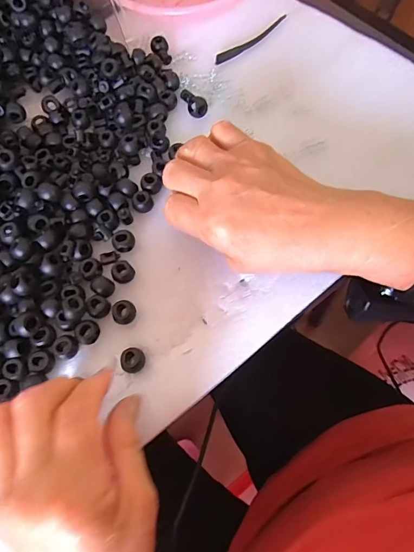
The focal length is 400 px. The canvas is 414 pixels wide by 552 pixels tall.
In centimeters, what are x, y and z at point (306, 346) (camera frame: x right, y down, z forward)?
(13.1, 9.3, 52.6)

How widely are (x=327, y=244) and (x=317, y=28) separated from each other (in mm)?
261

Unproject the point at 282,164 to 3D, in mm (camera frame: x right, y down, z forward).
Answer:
(50, -74, 264)

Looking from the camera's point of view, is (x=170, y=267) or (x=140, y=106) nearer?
(x=170, y=267)

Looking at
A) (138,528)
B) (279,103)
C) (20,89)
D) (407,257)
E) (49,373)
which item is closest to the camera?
(138,528)

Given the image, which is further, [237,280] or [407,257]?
[237,280]

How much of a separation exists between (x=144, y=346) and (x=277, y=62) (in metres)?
0.287

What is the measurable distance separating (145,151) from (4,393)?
222 millimetres

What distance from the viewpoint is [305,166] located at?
33.0cm

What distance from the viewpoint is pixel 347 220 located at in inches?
9.67

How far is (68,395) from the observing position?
0.222m

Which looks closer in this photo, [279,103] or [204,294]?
[204,294]

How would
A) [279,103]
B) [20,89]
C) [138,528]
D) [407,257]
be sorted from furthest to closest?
1. [20,89]
2. [279,103]
3. [407,257]
4. [138,528]

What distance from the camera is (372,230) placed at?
0.243m

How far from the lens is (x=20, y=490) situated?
18.6 cm

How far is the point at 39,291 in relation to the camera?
0.299 m

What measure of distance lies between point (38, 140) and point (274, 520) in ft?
1.317

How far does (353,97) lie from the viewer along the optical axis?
35.0cm

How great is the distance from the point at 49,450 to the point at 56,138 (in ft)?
0.885

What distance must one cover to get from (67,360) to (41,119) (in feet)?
0.749

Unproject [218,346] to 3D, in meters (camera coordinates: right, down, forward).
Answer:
(0.008, 0.051, 0.290)

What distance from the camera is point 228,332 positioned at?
0.292 metres

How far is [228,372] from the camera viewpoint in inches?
11.15
